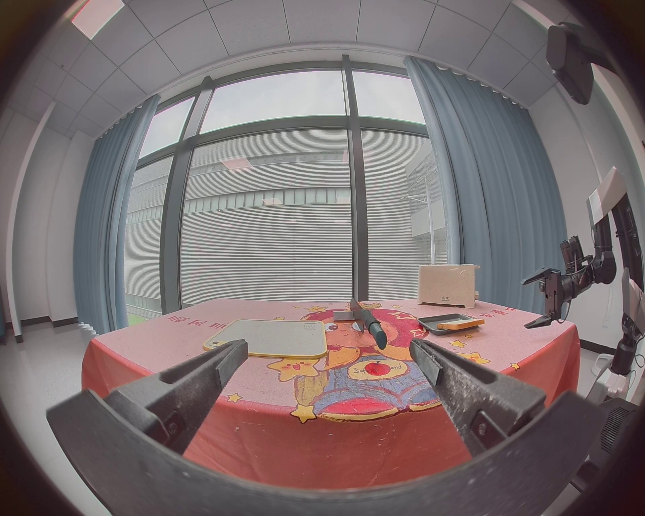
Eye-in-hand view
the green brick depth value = green brick not found
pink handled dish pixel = no pink handled dish in view
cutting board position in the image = (272,338)
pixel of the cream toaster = (446,284)
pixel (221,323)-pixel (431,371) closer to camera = pixel (431,371)
